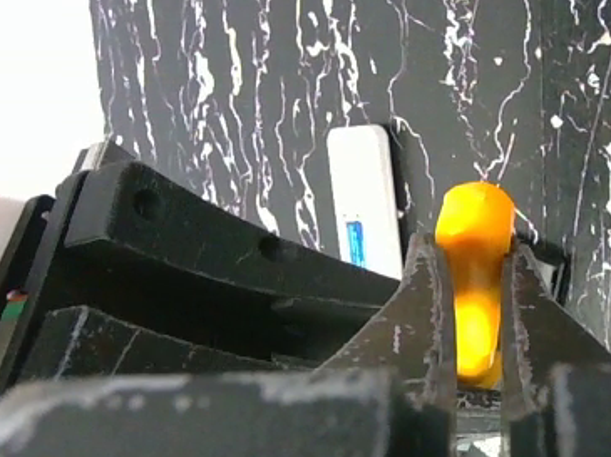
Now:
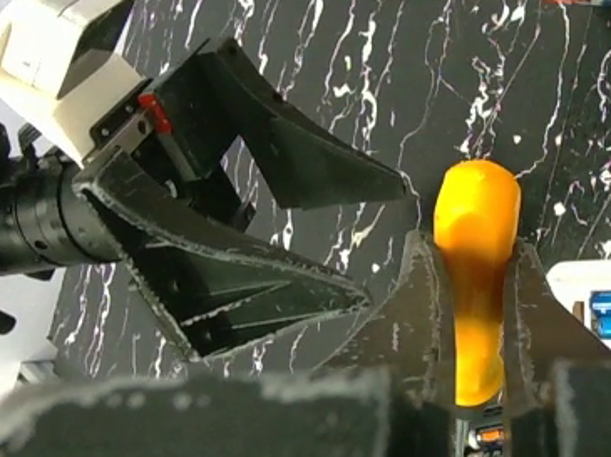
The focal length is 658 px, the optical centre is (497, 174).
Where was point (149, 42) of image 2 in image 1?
[118, 41]
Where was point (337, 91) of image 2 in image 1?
[311, 50]
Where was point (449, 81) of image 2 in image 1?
[417, 16]
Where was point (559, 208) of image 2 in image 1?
[556, 120]
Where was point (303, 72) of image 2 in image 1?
[274, 38]
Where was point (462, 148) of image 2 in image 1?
[448, 80]
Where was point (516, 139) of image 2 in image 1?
[497, 61]
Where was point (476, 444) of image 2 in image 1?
hidden
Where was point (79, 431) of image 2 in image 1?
on the gripper
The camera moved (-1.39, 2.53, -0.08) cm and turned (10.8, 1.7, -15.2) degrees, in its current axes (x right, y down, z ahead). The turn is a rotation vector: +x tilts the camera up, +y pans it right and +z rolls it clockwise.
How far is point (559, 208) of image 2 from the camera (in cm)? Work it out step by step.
In image 1: (556, 120)
Lens distortion: small
With the camera's turn undone = (556, 120) rotated by (-10.8, -1.7, 15.2) degrees = (532, 258)
Shift in y = 258 - 208 = 50 px
Pixels from centre = 258 - 174 = 84 px
Depth = (focal length * move down - pixels from centre * move ahead) / shift = (658 * 2.53 - 84 * (-0.08)) / 50 = (1664.74 - (-6.72)) / 50 = 1671.46 / 50 = 33.4 cm
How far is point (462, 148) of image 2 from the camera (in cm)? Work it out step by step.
In image 1: (448, 80)
Lens distortion: small
With the camera's turn undone = (448, 80) rotated by (-10.8, -1.7, 15.2) degrees = (439, 191)
Shift in y = 191 - 148 = 43 px
Pixels from centre = 191 - 174 = 17 px
Depth = (focal length * move down - pixels from centre * move ahead) / shift = (658 * 2.53 - 17 * (-0.08)) / 43 = (1664.74 - (-1.36)) / 43 = 1666.1 / 43 = 38.7 cm
